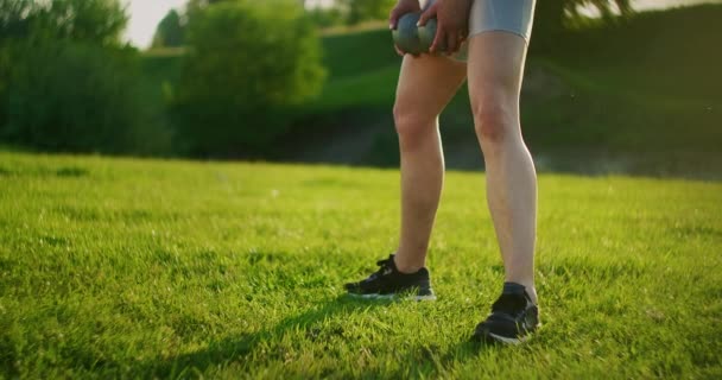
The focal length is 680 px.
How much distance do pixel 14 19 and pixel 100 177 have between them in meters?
23.4

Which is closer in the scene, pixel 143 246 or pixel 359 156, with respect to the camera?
pixel 143 246

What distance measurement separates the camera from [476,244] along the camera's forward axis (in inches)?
200

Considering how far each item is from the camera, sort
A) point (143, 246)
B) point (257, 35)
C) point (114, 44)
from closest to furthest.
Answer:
point (143, 246) < point (114, 44) < point (257, 35)

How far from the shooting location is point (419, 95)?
10.9ft

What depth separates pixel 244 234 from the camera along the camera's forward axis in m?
5.18

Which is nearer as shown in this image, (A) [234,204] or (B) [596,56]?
(B) [596,56]

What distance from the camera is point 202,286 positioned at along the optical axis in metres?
3.42

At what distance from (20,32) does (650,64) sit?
2610 centimetres

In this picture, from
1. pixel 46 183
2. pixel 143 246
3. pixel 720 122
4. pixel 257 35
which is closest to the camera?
pixel 143 246

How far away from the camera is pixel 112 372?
2.21 m

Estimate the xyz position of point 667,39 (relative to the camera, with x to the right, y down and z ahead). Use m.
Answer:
(3.25, -1.59, 7.21)

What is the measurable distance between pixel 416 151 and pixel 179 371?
165 centimetres

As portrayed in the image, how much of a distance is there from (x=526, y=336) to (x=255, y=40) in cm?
4097

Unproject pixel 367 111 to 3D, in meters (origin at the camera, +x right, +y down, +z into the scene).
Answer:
(0.40, -4.80, 41.38)

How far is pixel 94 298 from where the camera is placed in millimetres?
2959

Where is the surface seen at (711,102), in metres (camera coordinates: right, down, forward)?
(3.06, -0.76, 5.93)

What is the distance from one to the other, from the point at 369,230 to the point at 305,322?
3133 mm

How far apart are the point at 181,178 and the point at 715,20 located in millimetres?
7647

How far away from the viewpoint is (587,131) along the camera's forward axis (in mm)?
29266

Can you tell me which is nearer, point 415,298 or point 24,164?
point 415,298

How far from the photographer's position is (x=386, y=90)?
141 feet

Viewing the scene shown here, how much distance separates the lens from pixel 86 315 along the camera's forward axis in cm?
270
